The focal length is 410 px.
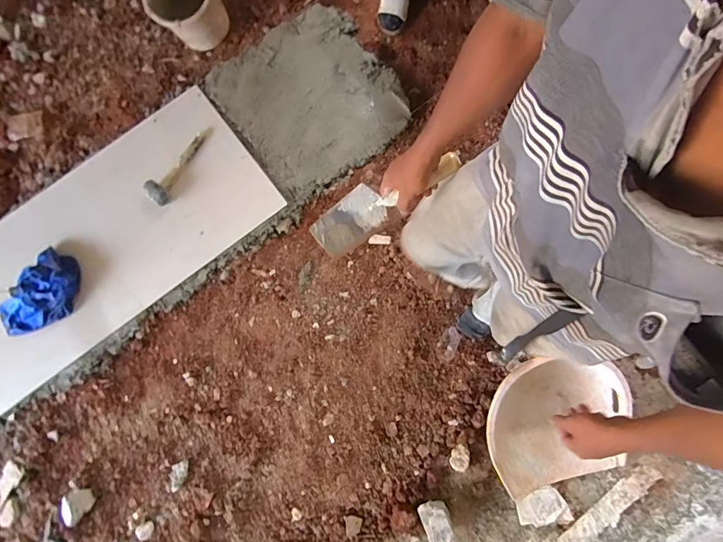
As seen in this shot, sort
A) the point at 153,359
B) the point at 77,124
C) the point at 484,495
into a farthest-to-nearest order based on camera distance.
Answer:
1. the point at 77,124
2. the point at 153,359
3. the point at 484,495

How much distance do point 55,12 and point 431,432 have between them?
2015 mm

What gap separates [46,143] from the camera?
147.6cm

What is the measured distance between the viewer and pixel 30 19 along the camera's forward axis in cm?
156.0

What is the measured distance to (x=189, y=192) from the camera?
55.03 inches

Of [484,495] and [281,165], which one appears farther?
[281,165]

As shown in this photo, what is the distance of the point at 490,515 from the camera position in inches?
46.54

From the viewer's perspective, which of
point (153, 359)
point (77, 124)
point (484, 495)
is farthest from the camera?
point (77, 124)

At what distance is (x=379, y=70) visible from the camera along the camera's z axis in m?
1.480

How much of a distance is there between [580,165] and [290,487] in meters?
1.243

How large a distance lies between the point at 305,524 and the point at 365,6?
1768 mm

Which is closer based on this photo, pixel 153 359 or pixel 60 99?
pixel 153 359

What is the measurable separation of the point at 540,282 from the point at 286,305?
99.0 cm

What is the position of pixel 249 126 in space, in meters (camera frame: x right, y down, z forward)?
(-0.391, -0.505, 1.462)

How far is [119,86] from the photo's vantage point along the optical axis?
5.050ft

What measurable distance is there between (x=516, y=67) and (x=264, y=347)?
110.0 centimetres

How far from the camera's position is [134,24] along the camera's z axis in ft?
5.201

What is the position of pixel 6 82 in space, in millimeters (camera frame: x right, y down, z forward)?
(-1277, -676, 1510)

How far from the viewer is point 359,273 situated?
1.345 meters

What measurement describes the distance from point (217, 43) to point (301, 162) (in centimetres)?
56.3

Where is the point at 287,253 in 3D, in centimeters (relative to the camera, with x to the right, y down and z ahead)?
(-24.9, -5.8, 138.7)

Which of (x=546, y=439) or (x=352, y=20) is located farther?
(x=352, y=20)

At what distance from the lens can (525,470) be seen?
3.921ft
